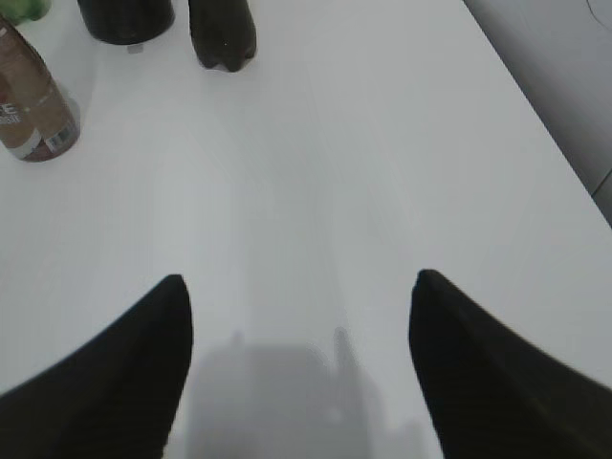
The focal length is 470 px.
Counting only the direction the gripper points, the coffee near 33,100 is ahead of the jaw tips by 237 millimetres.
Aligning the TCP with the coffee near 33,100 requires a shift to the left.
